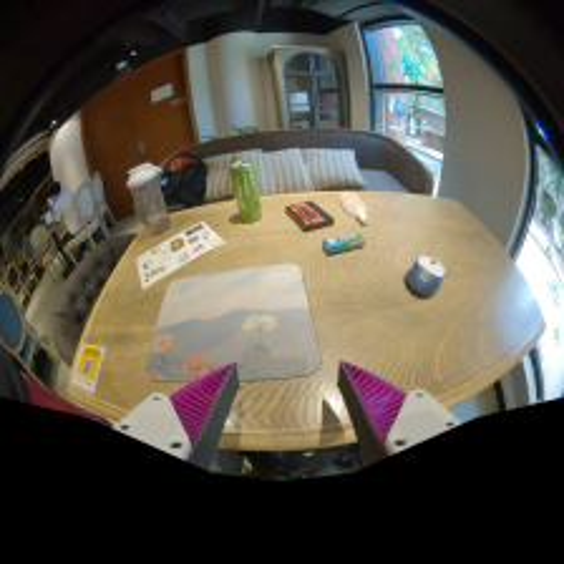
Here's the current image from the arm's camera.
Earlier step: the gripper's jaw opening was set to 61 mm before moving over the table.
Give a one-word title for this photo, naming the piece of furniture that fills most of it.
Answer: Table
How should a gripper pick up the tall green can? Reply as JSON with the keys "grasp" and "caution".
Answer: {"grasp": "close the jaws around the sides of its body", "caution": "grip gently so it isn't crushed and keep it level in case it's full"}
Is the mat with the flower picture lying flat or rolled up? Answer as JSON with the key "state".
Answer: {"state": "flat"}
Tell me how far it is between the point at pixel (426, 275) and the brown box at pixel (308, 217). Round it. Reply in plain English.
Answer: I'd say 30 centimetres.
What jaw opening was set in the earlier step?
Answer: 61 mm
